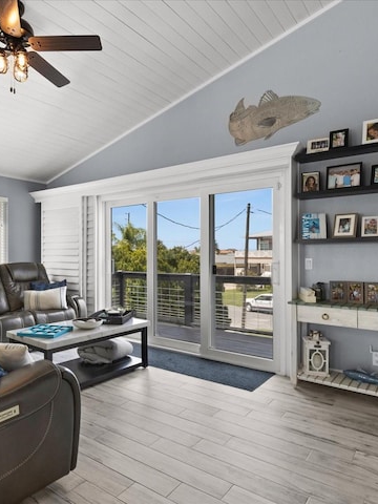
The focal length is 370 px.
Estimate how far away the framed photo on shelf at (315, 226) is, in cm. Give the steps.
Edge pixels: (313, 213), (313, 239)
Physical span ~ 24.4 cm
Span in the image = 239 - 213 = 26 px
Distance = focal length * physical span / span in the image = 370 * 24.4 / 26 = 347.2 cm
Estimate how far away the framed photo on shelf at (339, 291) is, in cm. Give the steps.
Edge pixels: (337, 280), (337, 302)
Physical span ~ 20.0 cm
Span in the image = 302 - 280 = 22 px
Distance = focal length * physical span / span in the image = 370 * 20.0 / 22 = 336.4 cm
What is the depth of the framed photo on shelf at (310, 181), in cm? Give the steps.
Edge pixels: (310, 171), (310, 192)
Physical span ~ 18.8 cm
Span in the image = 192 - 171 = 21 px
Distance = focal length * physical span / span in the image = 370 * 18.8 / 21 = 331.2 cm
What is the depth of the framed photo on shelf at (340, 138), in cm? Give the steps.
Edge pixels: (338, 129), (338, 148)
Physical span ~ 16.7 cm
Span in the image = 148 - 129 = 19 px
Distance = focal length * physical span / span in the image = 370 * 16.7 / 19 = 325.2 cm
